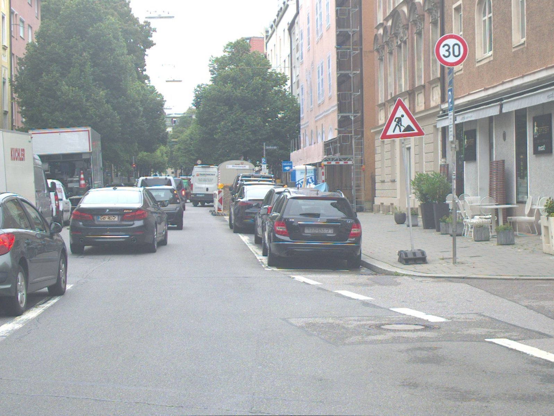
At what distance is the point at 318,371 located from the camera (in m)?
9.74

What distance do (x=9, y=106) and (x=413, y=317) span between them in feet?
186

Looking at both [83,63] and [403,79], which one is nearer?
[403,79]

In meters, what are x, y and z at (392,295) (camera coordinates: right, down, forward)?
(1.61, 1.20, 16.49)

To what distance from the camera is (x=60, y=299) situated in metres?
16.0

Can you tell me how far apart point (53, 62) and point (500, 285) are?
52345mm

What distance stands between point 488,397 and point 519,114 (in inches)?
914

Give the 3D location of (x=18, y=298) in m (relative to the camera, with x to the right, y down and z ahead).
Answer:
(-2.95, 1.02, 13.50)

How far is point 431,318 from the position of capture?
44.1 feet

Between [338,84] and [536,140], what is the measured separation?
32.1 m

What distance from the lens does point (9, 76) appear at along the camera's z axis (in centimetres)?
6748

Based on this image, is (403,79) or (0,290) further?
(403,79)

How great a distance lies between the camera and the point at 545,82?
92.5ft

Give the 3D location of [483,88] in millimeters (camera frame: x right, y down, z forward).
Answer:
(6057, -3493, 34866)

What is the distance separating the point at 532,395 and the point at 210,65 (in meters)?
70.9

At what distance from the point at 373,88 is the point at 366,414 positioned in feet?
164

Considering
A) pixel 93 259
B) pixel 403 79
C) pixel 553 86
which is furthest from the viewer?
pixel 403 79

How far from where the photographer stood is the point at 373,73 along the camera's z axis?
57098 millimetres

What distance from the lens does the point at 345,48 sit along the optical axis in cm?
5776

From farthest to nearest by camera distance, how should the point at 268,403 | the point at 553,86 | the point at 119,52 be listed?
the point at 119,52, the point at 553,86, the point at 268,403

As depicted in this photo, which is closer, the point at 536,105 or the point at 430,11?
the point at 536,105

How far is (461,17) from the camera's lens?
3782cm

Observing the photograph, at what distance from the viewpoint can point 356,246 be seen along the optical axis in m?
21.6
